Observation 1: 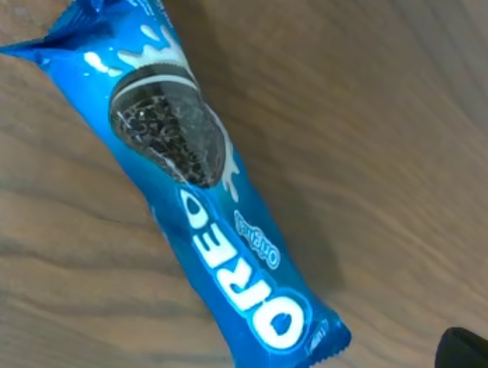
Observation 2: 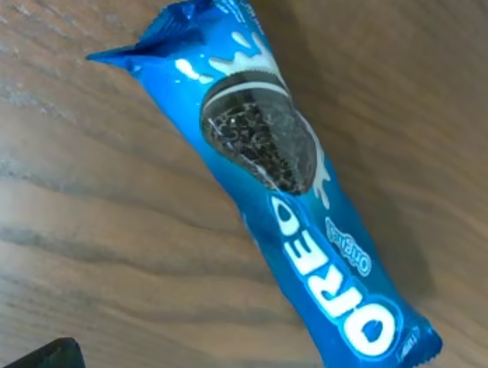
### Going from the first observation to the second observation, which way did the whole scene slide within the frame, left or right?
right

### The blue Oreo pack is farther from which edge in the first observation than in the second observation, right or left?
right

